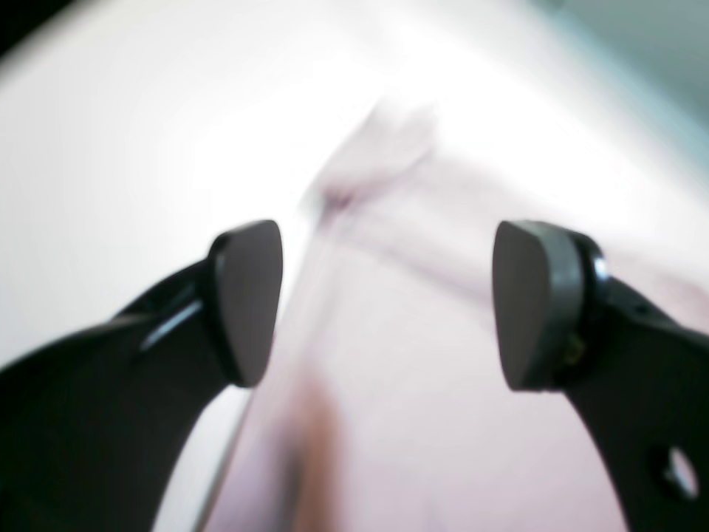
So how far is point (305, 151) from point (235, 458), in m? 0.195 m.
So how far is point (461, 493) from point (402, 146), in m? 0.239 m.
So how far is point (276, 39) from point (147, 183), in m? 0.157 m.
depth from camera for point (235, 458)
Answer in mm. 202 mm.
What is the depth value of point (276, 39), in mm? 317 mm.
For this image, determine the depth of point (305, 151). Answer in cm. 28.5 cm.
